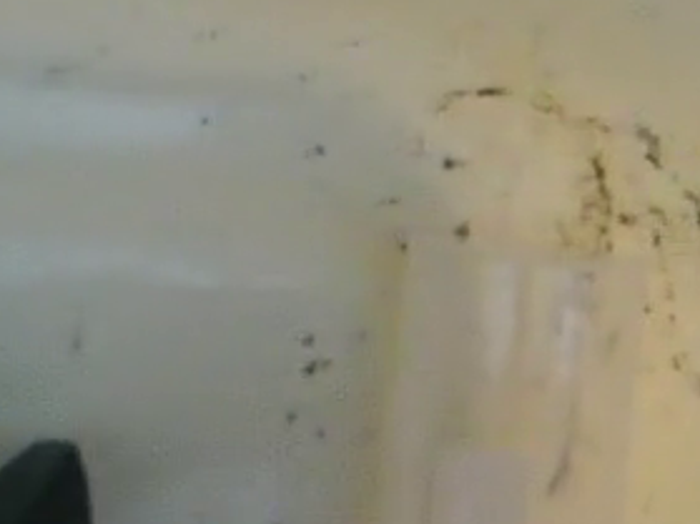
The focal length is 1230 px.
Q: Point (269, 267) and point (56, 332): distance? Answer in inches. Roughly is fine. Return JSON.
A: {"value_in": 1}
Q: i need the depth for point (402, 302)
Answer in inches. Roughly is fine. Return JSON.
A: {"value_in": 6}
Q: What depth would a depth sensor at the camera report for point (38, 392)? Answer in inches. Roughly is fine. Return JSON.
A: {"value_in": 5}
Q: What's the distance to point (3, 342) from the camera position? Answer in inches. Roughly is fine. Return JSON.
A: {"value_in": 5}
